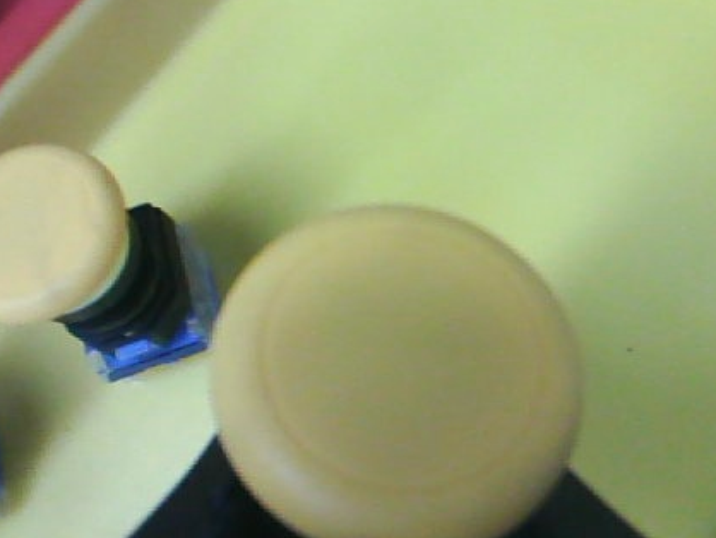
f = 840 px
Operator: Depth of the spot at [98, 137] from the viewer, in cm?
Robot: Around 25.6 centimetres.
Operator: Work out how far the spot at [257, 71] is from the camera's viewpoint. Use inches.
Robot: Around 10.1 inches.
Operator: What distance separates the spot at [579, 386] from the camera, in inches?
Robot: Around 3.1 inches.
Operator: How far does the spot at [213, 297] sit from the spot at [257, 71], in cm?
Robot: Around 7.3 centimetres.
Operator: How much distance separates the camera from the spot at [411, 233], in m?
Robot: Around 0.085 metres.
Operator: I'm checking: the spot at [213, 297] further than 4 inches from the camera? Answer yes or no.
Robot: Yes.
